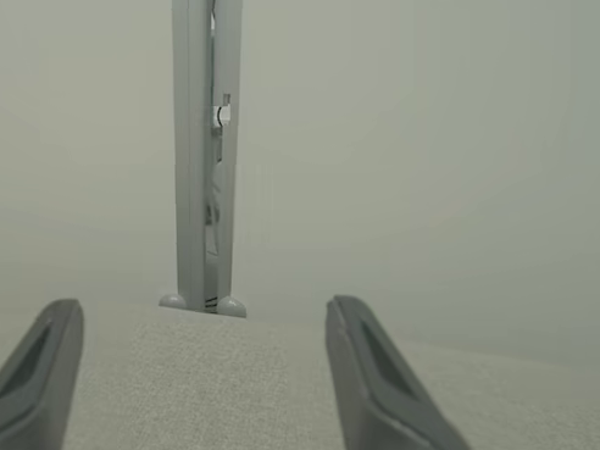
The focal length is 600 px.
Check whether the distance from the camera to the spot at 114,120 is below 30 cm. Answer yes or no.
no
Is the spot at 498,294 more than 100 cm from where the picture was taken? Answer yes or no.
no
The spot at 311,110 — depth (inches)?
27.3 in
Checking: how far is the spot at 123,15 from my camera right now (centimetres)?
67.0 cm
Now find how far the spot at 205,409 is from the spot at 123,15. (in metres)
0.500 m
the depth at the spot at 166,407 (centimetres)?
33.6 cm
